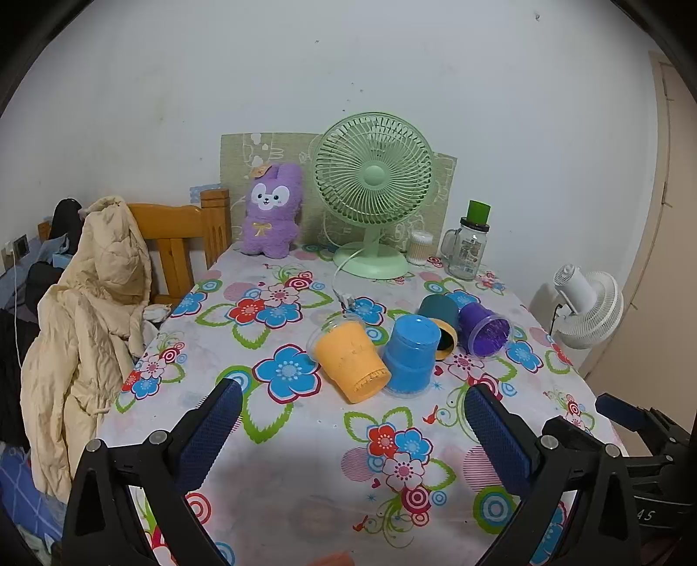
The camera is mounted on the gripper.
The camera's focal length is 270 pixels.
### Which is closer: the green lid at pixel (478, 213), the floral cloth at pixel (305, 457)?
the floral cloth

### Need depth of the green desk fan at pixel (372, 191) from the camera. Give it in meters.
0.426 m

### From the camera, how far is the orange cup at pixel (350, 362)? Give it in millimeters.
273 mm

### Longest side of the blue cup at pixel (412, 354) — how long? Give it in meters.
0.094 m

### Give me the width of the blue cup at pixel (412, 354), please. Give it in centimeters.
6.0 cm

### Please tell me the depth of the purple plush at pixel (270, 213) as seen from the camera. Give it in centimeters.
54.6 cm

